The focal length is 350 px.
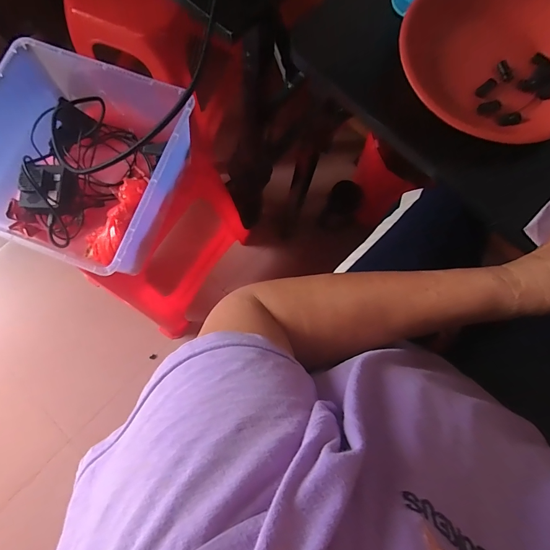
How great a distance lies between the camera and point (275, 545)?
11.0cm

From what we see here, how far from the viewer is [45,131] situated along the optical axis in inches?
23.85

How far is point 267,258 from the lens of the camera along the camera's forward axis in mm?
1090

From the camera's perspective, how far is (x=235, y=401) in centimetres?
18.3

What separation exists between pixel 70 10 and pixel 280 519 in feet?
3.252

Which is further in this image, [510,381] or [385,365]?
[510,381]

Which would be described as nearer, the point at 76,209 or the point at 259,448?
the point at 259,448

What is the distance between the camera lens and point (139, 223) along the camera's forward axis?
1.585ft

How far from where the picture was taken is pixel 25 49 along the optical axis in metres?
0.529

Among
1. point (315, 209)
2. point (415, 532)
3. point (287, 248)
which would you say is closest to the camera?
point (415, 532)

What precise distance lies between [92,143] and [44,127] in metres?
0.078

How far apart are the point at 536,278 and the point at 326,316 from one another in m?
0.159

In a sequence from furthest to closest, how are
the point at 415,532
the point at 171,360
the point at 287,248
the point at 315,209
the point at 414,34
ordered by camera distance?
the point at 315,209 > the point at 287,248 > the point at 414,34 > the point at 171,360 > the point at 415,532

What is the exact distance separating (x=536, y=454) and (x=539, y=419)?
0.641 m

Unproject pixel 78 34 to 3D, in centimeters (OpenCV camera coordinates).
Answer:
(-44.3, -53.9, 77.0)

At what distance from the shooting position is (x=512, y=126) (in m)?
0.341

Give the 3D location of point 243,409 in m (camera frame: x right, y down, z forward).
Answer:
(-0.017, 0.069, 0.176)

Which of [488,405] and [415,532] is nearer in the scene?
[415,532]

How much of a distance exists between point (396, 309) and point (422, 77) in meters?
0.229

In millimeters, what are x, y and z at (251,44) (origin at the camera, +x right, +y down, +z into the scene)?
(-32, -297, 454)

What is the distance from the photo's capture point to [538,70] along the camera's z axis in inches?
14.45

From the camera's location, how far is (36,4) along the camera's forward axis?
0.894 m

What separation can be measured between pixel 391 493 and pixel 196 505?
82mm
